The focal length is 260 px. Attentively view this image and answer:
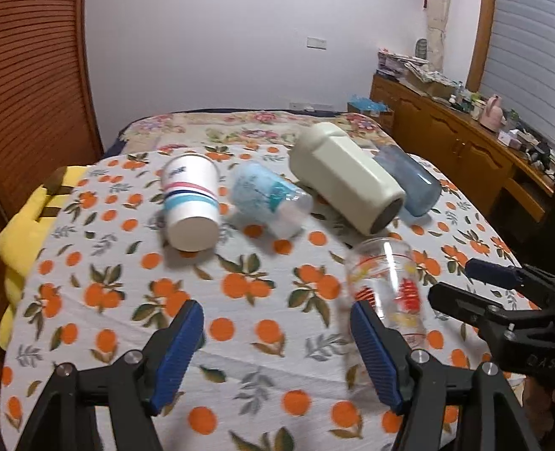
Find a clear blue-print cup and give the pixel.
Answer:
(267, 197)

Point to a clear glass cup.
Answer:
(386, 290)

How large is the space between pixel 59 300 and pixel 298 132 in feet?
3.822

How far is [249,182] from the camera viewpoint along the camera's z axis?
0.851ft

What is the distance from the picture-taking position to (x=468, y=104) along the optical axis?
137.1 centimetres

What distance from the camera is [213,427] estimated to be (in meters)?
0.133

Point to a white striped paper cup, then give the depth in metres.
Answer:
(191,206), 0.220 metres

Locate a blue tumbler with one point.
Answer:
[412,180]

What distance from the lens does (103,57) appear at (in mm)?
1379

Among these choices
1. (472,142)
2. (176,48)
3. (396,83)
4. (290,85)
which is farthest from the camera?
(290,85)

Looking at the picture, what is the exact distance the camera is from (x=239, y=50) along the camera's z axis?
1683 mm

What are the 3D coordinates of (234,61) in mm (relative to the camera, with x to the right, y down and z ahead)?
(-339, -1299, 1740)

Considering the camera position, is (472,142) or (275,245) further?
(472,142)

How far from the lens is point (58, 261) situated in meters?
0.211

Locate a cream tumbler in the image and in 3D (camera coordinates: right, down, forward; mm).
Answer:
[344,176], at (71, -53, 268)

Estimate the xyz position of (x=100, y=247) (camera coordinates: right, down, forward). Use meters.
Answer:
(-0.193, 0.022, 0.236)

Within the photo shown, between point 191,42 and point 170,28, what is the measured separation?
0.217m

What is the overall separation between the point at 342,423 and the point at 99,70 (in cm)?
241.7

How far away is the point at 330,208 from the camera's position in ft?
1.060

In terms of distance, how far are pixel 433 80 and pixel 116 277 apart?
78.22 inches

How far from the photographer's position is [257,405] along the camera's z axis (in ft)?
0.488

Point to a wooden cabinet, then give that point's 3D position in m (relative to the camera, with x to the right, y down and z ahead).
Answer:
(471,146), at (1.131, -0.476, 1.159)

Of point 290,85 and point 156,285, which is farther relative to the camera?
point 290,85
